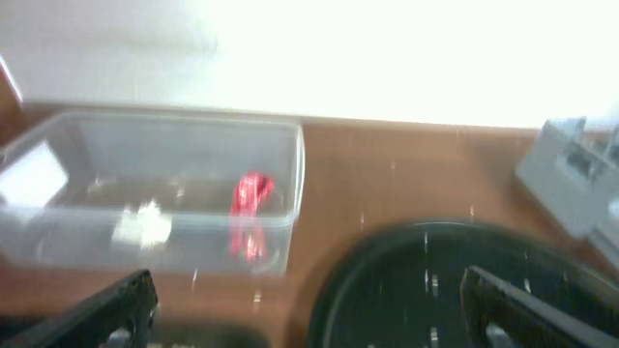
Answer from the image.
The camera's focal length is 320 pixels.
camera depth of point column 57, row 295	30cm
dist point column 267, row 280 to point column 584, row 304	34cm
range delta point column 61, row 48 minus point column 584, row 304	24cm
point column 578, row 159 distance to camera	43cm
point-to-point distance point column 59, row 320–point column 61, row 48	70cm
